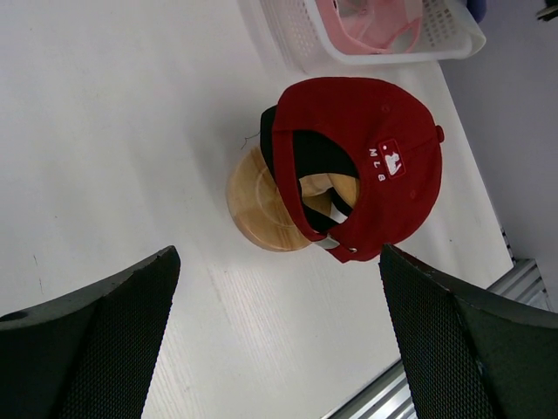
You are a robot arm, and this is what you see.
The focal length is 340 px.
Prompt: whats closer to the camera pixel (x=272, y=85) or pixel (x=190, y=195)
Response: pixel (x=190, y=195)

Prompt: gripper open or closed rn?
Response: Open, jaws apart

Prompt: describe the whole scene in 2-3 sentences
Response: A red baseball cap with an MLB logo rests on a round wooden-looking object on a white surface. A white plastic basket with something pink inside sits at the top edge. Two dark gripper fingers come in from the lower corners.

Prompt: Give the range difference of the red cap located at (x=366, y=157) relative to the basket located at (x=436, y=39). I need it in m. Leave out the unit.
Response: -0.368

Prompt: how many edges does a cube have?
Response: A cube has 12 edges.

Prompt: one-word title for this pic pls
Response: Headwear

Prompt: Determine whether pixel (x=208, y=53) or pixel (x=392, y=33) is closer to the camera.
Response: pixel (x=208, y=53)

